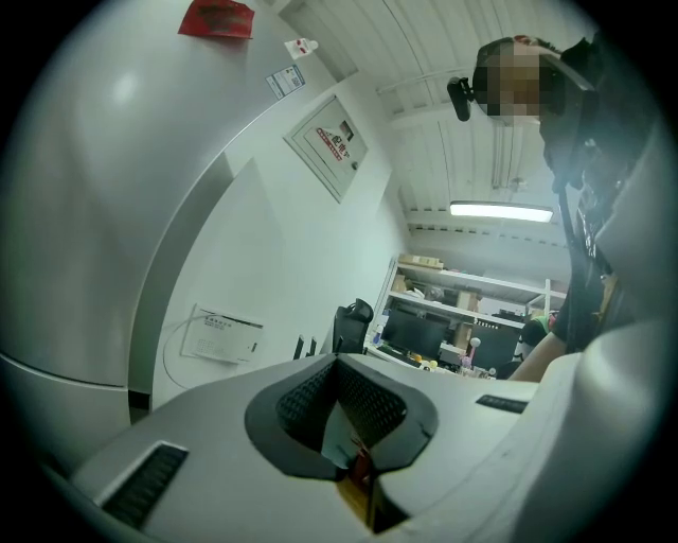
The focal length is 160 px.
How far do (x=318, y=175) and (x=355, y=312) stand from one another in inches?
37.76

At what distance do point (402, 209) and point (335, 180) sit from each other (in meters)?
1.831

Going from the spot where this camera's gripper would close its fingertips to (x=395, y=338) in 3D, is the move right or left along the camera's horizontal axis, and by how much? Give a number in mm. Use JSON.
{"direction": "right", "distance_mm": 601}

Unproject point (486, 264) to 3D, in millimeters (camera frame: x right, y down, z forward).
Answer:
(2518, -123, 2141)

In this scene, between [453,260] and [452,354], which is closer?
[452,354]

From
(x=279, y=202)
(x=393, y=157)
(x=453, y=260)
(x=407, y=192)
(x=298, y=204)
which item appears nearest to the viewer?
(x=279, y=202)

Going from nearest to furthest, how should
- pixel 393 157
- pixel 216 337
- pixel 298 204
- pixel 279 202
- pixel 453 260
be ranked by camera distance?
pixel 216 337 < pixel 279 202 < pixel 298 204 < pixel 393 157 < pixel 453 260

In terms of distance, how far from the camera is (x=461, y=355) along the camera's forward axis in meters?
1.029

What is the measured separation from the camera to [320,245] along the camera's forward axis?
2.858 ft

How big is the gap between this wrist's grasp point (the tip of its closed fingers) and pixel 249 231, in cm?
62.3

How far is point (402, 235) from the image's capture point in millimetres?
2452

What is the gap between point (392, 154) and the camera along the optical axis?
4.398 feet

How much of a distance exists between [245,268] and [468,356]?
63.82 inches

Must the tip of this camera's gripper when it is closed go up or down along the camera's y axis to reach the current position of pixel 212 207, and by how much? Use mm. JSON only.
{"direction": "up", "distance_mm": 281}

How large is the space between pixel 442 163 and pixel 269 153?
1.947m

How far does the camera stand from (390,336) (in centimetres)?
161.0

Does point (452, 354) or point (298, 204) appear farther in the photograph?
point (452, 354)

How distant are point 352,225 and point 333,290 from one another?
0.451 m

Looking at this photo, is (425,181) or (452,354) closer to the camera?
(452,354)

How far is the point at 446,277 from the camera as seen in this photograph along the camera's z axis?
1854 mm

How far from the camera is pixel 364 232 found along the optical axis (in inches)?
46.71

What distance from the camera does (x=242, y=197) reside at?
0.523 metres

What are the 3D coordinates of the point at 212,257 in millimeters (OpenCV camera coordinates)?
(-450, -52, 486)

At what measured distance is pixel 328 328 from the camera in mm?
1056

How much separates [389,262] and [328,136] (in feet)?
5.807

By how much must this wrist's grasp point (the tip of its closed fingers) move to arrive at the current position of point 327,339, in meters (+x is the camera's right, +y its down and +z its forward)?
(-0.083, 0.437, 0.989)

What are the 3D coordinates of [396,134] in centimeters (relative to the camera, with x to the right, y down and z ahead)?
(63.2, -149.0, 135.9)
